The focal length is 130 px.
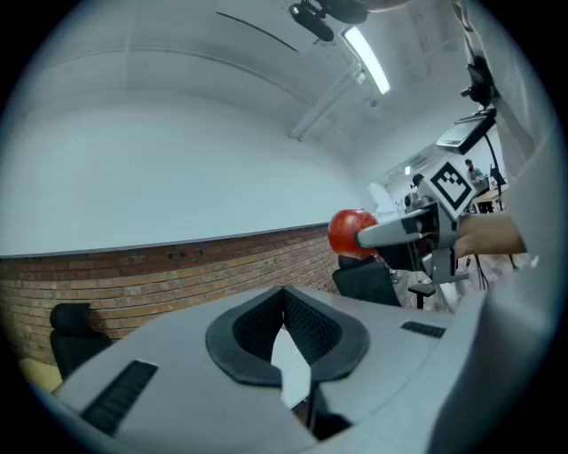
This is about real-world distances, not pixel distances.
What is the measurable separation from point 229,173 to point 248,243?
0.546 metres

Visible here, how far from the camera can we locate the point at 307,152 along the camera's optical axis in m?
1.793

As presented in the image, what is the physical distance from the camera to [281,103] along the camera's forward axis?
4.772 feet

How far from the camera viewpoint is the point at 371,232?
0.468ft

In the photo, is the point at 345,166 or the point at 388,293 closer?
the point at 388,293

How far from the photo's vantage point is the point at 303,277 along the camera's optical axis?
1.151 m

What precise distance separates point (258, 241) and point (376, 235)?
3.120 ft

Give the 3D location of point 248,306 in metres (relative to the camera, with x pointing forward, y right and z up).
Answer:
(0.076, -0.022, -0.052)

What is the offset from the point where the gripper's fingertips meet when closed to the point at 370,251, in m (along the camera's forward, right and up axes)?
(0.069, 0.125, 0.013)

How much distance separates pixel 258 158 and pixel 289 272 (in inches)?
42.16

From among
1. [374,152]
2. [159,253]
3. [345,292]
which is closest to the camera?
[159,253]

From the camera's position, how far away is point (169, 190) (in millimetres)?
642

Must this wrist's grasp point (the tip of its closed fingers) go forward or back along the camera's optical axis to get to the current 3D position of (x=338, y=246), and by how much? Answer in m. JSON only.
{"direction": "forward", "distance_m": 0.075}

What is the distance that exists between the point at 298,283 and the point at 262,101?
216.8 centimetres

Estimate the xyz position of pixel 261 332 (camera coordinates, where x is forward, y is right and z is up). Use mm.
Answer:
(78, -15, -75)

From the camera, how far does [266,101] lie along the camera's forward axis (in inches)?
54.32

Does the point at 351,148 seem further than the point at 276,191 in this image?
Yes

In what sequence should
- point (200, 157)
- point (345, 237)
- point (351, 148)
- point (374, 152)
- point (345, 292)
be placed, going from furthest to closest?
1. point (351, 148)
2. point (374, 152)
3. point (345, 292)
4. point (200, 157)
5. point (345, 237)

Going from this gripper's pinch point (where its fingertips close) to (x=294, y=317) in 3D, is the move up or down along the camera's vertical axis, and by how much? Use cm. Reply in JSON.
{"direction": "down", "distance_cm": 1.8}

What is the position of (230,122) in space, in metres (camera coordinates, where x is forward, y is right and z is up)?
(1.115, -0.529, 1.037)

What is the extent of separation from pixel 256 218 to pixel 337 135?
8.283 ft

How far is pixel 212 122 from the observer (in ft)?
3.227

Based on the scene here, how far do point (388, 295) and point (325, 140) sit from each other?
2688 millimetres

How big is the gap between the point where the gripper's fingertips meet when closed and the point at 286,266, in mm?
1031

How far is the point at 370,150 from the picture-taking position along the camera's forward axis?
2.419m

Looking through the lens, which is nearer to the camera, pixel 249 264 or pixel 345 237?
pixel 345 237

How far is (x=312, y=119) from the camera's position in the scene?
1.562 metres
